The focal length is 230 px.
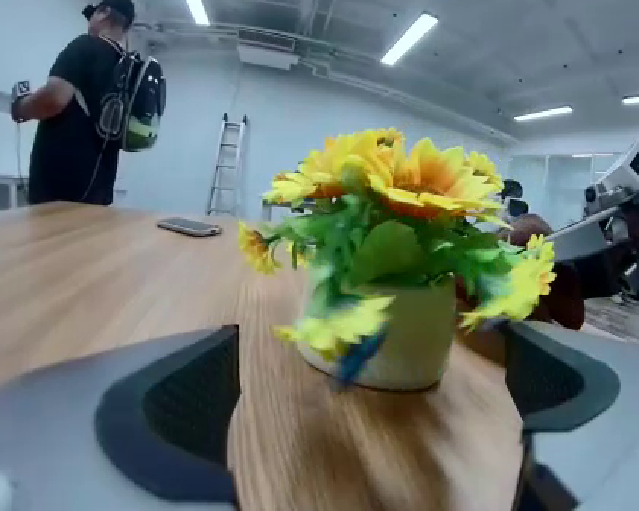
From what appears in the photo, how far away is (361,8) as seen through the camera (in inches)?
83.59

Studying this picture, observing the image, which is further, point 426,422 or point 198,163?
point 198,163

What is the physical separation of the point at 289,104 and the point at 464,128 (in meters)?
3.92

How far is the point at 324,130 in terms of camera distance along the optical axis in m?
3.75

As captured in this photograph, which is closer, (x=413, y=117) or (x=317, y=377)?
(x=317, y=377)

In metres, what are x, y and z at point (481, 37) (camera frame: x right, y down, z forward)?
(2.394, -3.456, 2.002)

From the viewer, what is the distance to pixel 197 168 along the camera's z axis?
363.6cm

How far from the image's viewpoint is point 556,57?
1575mm

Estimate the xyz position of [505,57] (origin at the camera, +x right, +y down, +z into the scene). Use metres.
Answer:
(3.106, -3.460, 2.191)

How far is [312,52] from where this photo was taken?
2.85 meters

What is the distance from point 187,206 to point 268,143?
173.9 cm

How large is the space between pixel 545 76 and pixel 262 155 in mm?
5686

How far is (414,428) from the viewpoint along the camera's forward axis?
12.2cm

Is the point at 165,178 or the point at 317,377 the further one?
the point at 165,178

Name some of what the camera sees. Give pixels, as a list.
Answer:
- yellow sunflowers (400,172)
- backpack (143,107)

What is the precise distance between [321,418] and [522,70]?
5552 mm

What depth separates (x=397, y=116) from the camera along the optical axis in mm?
3785

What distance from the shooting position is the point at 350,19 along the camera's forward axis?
2393 millimetres
